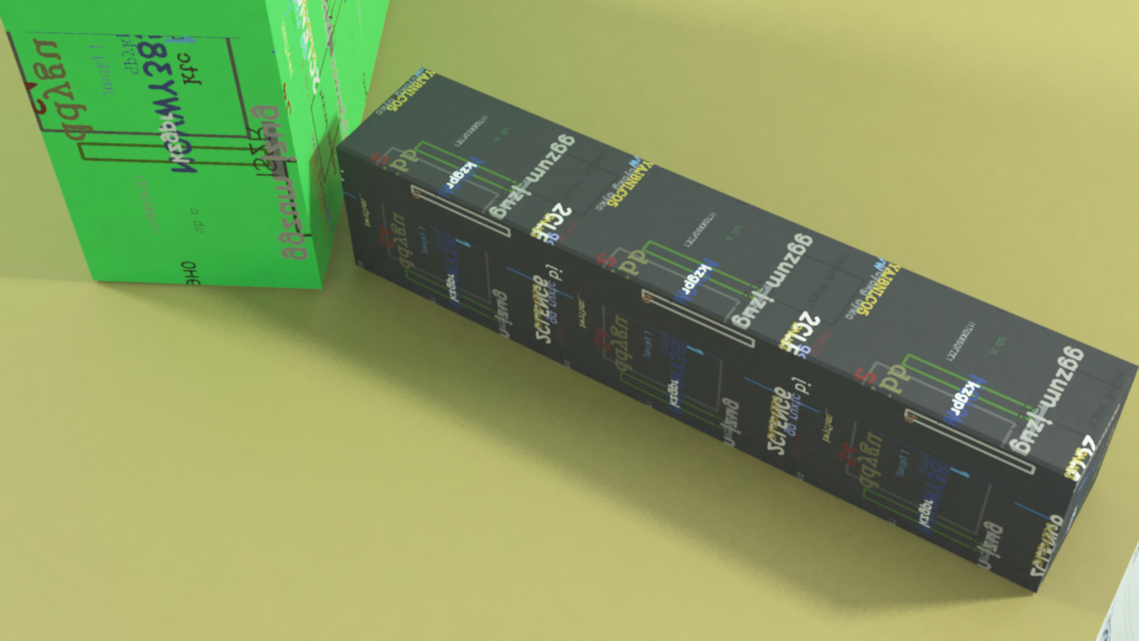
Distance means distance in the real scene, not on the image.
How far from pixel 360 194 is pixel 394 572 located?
100mm

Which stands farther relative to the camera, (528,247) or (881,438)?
(528,247)

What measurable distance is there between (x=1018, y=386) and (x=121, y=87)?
8.61 inches

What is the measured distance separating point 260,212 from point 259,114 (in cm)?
3.4

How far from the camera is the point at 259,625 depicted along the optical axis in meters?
0.366

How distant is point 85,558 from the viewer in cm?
37.9

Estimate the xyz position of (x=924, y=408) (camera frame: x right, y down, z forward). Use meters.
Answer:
(0.076, 0.019, 0.347)

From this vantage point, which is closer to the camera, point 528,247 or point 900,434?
point 900,434

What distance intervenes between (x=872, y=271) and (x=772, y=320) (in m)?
0.029

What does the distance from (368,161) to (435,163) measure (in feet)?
0.056

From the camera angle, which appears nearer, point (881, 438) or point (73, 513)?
point (881, 438)

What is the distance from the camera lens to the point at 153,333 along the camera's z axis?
0.425 meters

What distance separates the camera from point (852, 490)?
1.247 ft

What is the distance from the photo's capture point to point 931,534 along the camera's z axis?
1.227 feet

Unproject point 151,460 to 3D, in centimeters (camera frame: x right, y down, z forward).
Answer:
(-10.3, 3.5, 39.8)

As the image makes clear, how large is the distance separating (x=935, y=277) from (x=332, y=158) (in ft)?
0.546

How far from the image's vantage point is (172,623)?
367mm

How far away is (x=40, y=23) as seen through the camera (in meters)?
0.372

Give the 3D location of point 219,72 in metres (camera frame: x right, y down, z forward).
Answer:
(-0.082, -0.058, 0.379)

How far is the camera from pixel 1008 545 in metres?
0.361

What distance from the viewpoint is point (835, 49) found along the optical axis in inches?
19.61
